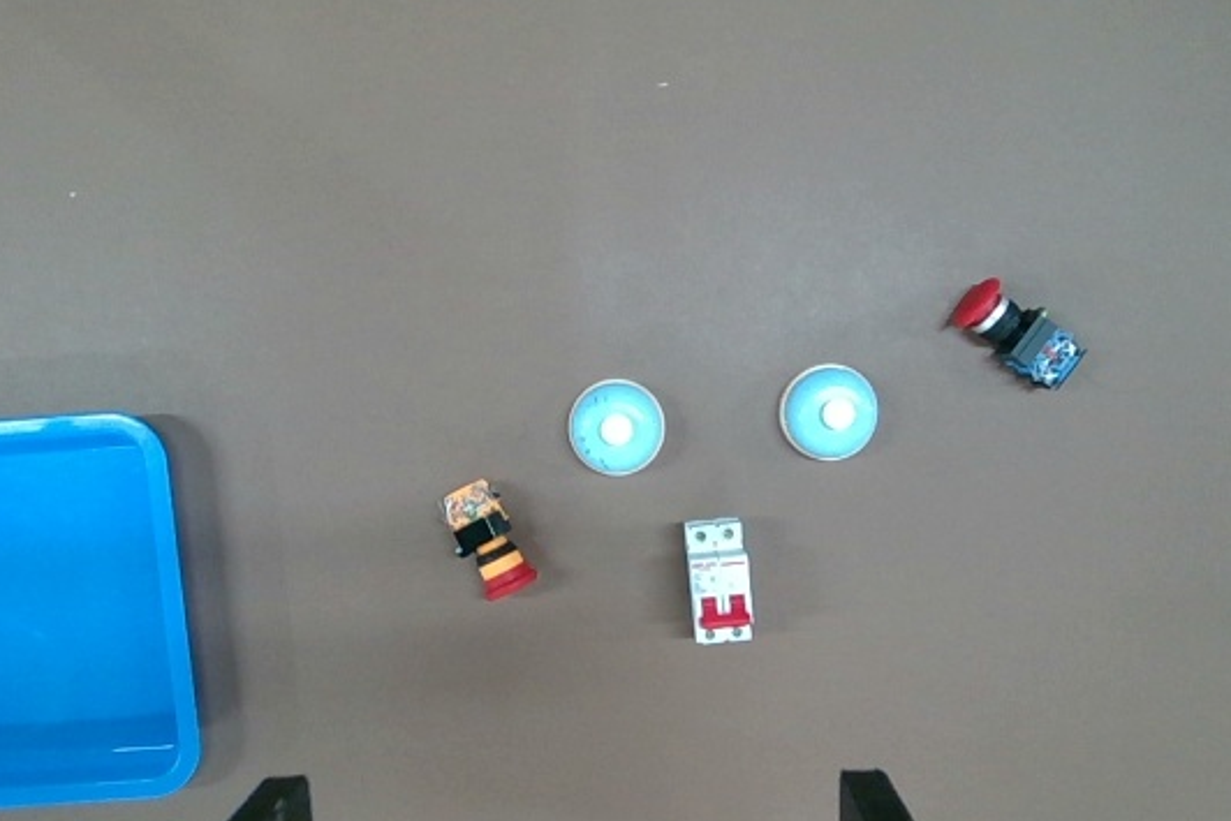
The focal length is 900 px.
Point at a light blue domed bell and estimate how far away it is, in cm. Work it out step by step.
Position in the image: (827, 408)
Opposite edges: (780, 411), (878, 411)
Apparent size = 878 - 780 = 98 px
Physical size ≈ 6.2 cm
Distance = focal length × physical size / apparent size = 900 × 6.2 / 98 = 56.9 cm
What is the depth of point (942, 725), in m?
0.619
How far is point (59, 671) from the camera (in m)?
0.628
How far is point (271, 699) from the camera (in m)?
0.630
